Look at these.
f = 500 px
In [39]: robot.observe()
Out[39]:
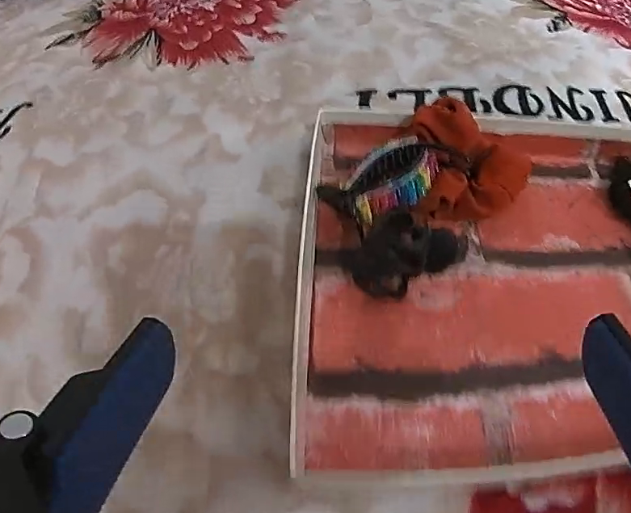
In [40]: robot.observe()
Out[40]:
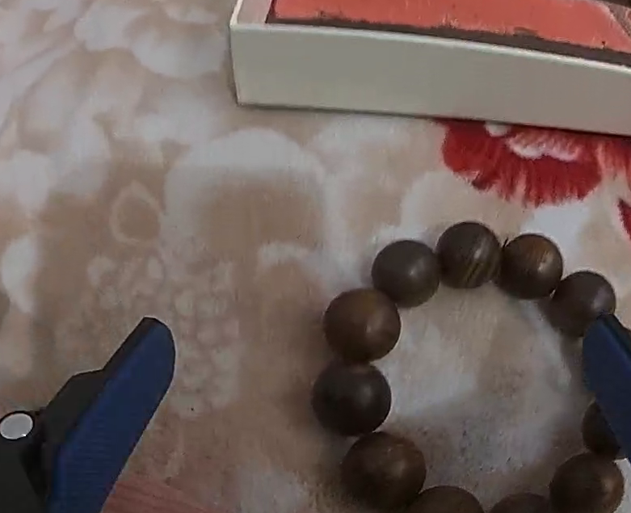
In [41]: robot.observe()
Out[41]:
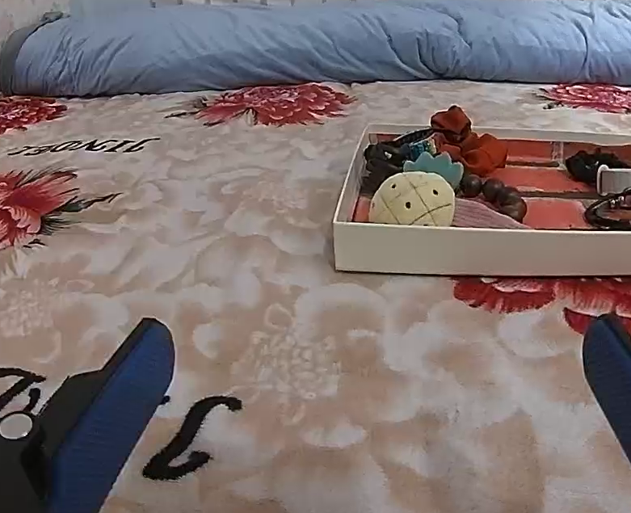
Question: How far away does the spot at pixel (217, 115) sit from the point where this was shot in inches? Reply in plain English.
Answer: Around 28.8 inches.

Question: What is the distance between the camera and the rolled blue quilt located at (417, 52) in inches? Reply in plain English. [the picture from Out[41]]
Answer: 33.2 inches.

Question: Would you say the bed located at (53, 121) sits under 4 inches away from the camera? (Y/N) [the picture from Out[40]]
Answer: N.

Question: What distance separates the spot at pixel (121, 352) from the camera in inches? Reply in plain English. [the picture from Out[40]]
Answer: Depth: 3.9 inches.

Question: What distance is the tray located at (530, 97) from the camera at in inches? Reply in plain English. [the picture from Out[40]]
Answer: The depth is 6.4 inches.

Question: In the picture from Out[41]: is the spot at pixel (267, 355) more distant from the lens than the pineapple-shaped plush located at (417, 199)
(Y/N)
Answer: N.

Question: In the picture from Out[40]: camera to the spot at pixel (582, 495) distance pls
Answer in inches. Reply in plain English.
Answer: 3.8 inches or so.

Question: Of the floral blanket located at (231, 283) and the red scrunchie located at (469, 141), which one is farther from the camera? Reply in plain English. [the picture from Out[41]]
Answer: The red scrunchie, by depth.

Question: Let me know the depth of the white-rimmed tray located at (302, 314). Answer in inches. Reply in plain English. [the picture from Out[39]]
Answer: Roughly 9.4 inches from the viewpoint.

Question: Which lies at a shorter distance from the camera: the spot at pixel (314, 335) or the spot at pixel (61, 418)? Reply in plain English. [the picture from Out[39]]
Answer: That would be the spot at pixel (61, 418).

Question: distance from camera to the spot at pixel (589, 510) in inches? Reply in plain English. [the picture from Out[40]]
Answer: The depth is 3.8 inches.

